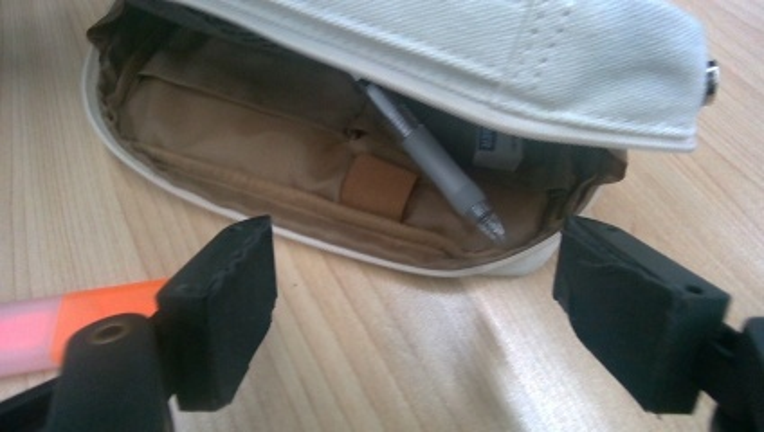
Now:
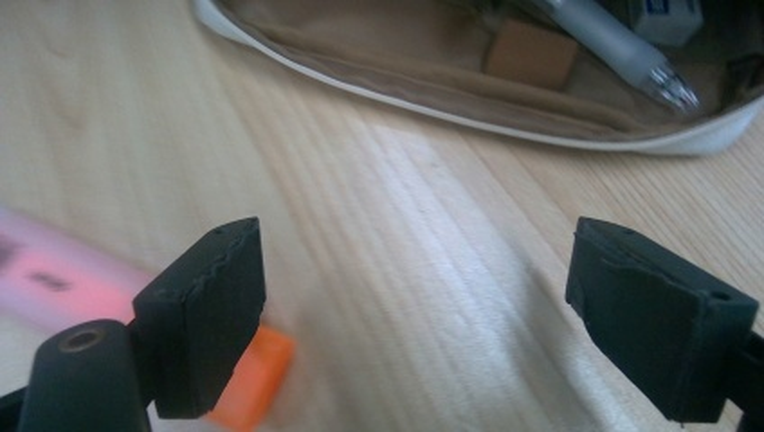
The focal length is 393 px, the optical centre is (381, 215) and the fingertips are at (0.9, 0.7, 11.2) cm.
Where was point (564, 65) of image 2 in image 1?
[404, 195]
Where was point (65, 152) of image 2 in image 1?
out of view
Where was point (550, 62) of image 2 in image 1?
[392, 193]
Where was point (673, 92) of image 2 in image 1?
[488, 226]
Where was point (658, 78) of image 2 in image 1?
[477, 213]
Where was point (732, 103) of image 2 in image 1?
[543, 232]
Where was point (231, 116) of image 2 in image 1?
[125, 235]
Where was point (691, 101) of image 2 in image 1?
[501, 235]
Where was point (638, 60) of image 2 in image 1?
[463, 196]
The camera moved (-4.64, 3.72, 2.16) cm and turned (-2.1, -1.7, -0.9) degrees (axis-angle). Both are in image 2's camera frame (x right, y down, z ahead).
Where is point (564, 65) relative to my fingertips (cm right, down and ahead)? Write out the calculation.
Match in image 1: (404, 195)
Lens distortion: small
Without the rotation = (404, 195) rotated by (2.1, 1.7, 0.9) degrees = (416, 181)
Shift in x = 416 − 564 = -148 px
Pixels from centre = 416 − 381 = 35 px
Depth = (focal length × move right − pixels from centre × move ahead) ÷ shift = (393 × (-4.64) − 35 × 2.16) ÷ (-148) = (-1823.52 − 75.6) ÷ (-148) = -1899.12 ÷ (-148) = 12.8 cm
Right of the camera = (x − centre x) × depth ÷ focal length = (564 − 381) × 12.8 ÷ 393 = 6.0 cm
Down from the camera = (y − centre y) × depth ÷ focal length = (65 − 215) × 12.8 ÷ 393 = -4.9 cm
From the fingertips = (right, down, depth) − fingertips = (6.0, -4.9, 12.8) − (0.9, 0.7, 11.2) = (5.1, -5.6, 1.6) cm
Would closing now pinch that exact spot? no
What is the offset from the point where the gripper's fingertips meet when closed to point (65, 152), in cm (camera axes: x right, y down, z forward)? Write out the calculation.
Match in image 1: out of view, so can't triangulate
Depth ≈ 14.0 cm
Right of the camera ≈ -11.4 cm
Down from the camera ≈ -2.3 cm
From the fingertips = (right, down, depth) − fingertips = (-11.4, -2.3, 14.0) − (0.9, 0.7, 11.2) = (-12.3, -3.0, 2.8) cm
Would closing now pinch that exact spot? no
